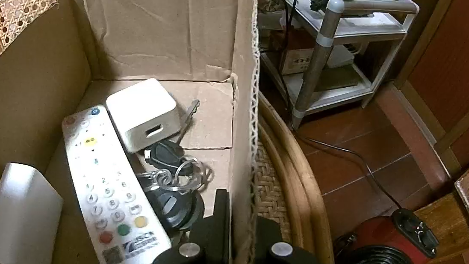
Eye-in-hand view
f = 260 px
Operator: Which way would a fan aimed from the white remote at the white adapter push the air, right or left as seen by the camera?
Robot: left
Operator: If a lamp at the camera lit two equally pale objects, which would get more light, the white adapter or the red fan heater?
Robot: the white adapter
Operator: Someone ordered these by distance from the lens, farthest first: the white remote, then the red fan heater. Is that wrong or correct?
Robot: wrong
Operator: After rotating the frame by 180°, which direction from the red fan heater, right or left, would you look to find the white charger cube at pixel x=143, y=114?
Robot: right
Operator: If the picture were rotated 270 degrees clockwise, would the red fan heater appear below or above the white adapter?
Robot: above
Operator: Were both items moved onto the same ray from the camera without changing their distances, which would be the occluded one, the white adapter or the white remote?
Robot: the white remote
